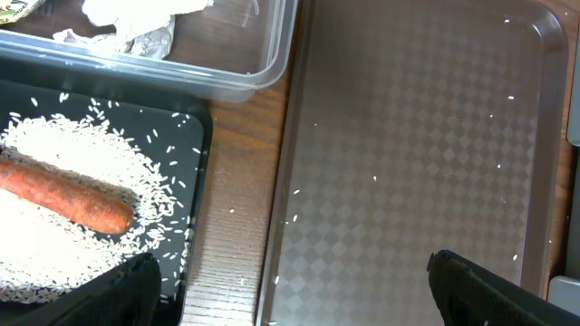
The distance from the camera to the spot at pixel (487,211) comes out to 31.2 cm.
The photo places the spot at pixel (425,262) at a depth of 29.7 cm.
The distance from the camera to the spot at pixel (491,120) comes out to 31.5 cm.
The estimated depth of the spot at pixel (187,287) from the camera is 24.8 cm.
